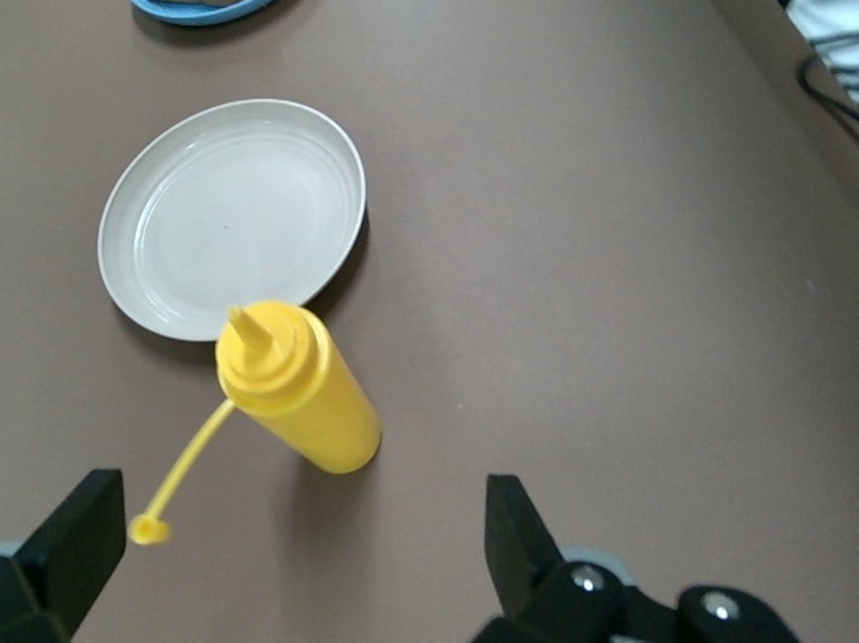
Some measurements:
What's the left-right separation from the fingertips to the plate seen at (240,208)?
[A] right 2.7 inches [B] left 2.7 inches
[B] left 2.7 inches
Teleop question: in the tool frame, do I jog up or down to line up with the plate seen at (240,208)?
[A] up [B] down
[A] up
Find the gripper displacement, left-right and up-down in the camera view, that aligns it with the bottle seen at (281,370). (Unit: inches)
Left 0.6 inches / up 0.4 inches.
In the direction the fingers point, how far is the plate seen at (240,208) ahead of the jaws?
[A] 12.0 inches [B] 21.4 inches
[A] 12.0 inches
